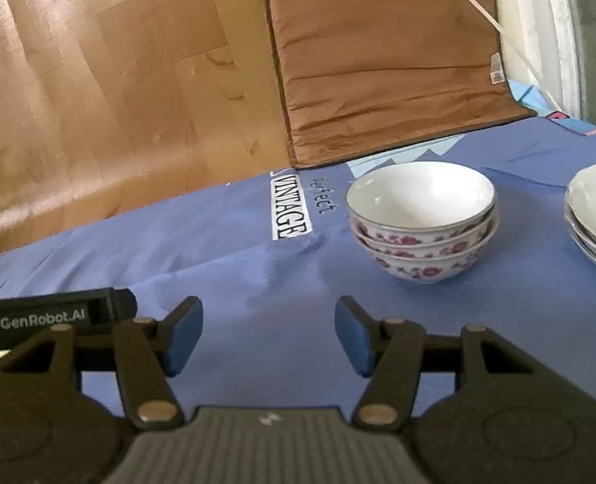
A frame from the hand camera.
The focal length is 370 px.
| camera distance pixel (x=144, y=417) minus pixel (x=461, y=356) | -2.6 cm |
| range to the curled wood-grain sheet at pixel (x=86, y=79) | 46.3 cm |
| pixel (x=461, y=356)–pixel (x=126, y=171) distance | 56.9 cm |
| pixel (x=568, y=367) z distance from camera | 13.7 cm |
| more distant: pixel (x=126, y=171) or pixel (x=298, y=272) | Pixel (x=126, y=171) |
